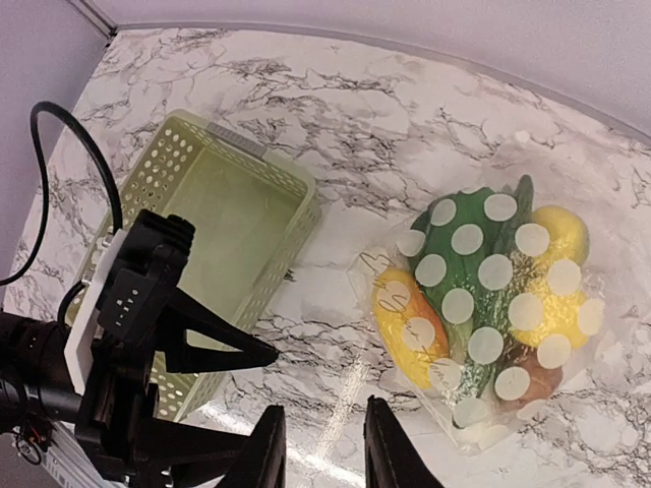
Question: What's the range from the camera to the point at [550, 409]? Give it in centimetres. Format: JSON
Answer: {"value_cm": 29.4}

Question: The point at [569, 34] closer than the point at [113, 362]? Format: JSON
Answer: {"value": false}

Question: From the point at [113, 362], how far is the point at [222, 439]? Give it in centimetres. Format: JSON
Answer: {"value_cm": 6.5}

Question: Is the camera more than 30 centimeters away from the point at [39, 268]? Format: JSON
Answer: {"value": true}

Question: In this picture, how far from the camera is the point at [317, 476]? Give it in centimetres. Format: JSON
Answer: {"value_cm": 33.4}

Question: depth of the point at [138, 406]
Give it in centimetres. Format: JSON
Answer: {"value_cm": 14.7}

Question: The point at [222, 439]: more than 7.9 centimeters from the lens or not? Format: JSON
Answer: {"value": true}

